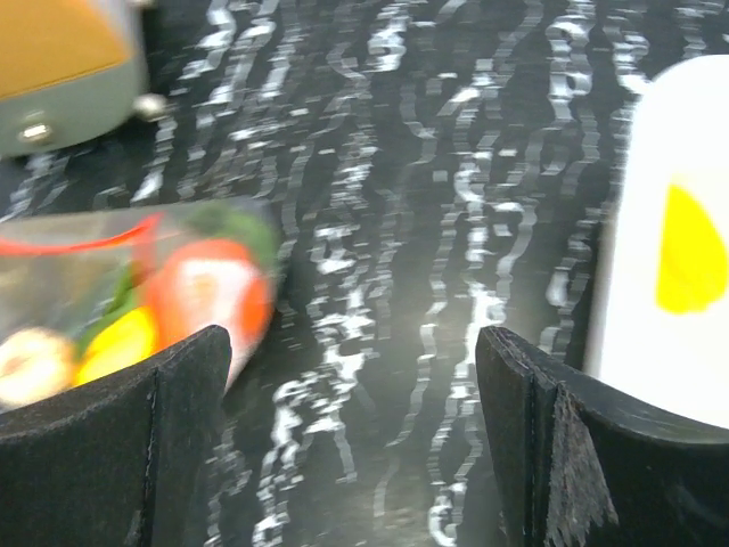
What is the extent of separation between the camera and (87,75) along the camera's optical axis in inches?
14.85

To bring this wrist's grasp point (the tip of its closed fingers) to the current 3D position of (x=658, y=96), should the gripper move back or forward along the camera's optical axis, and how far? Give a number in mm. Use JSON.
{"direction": "forward", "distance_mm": 101}

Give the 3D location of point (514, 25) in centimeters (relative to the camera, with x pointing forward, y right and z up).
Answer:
(43.4, 13.3, 22.0)

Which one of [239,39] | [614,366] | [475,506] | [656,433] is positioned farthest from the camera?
[239,39]

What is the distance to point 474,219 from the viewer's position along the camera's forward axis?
40.1 centimetres

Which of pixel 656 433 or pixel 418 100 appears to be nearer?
pixel 656 433

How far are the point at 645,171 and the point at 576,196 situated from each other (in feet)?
0.499

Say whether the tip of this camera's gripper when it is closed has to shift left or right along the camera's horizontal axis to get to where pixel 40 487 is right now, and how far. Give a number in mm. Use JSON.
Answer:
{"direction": "left", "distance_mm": 38}

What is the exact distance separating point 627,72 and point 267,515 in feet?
1.516

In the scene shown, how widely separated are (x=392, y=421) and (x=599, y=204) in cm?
23.6

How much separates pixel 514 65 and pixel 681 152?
173mm

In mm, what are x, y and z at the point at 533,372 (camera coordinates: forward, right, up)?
(101, 35, -20)

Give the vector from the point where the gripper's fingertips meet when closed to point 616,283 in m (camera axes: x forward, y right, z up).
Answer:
(0.086, 0.126, 0.014)

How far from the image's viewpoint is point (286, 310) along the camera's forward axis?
411 mm

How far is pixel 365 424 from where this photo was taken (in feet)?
1.246

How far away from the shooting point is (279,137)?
447mm

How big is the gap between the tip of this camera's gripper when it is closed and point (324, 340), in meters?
0.255

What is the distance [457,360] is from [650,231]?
0.593 ft

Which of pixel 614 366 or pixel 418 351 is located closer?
pixel 614 366

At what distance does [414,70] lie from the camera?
44.0cm

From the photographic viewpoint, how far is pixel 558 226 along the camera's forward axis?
38.8 centimetres

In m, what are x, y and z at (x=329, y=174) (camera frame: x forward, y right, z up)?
(0.431, -0.030, 0.085)

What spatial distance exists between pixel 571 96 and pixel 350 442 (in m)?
0.336

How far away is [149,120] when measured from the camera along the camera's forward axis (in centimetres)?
47.0

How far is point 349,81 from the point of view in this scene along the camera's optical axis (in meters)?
0.448

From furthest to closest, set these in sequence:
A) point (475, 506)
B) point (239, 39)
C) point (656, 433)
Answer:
point (239, 39) → point (475, 506) → point (656, 433)

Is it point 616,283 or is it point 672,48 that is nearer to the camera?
point 616,283
